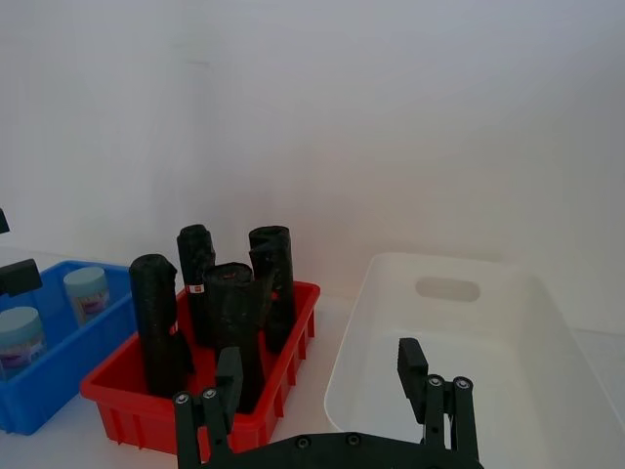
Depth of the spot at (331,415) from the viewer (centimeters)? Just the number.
27.7
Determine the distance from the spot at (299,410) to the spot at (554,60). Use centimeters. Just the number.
47.3
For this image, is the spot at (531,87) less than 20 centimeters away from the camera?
no
